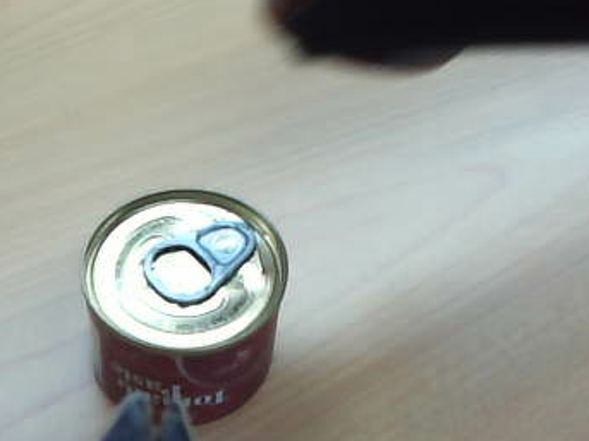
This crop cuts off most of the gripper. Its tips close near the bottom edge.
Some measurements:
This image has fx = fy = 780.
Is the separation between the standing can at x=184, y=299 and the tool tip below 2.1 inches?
No

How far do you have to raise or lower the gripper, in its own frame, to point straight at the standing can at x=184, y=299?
Down: 2.2 inches

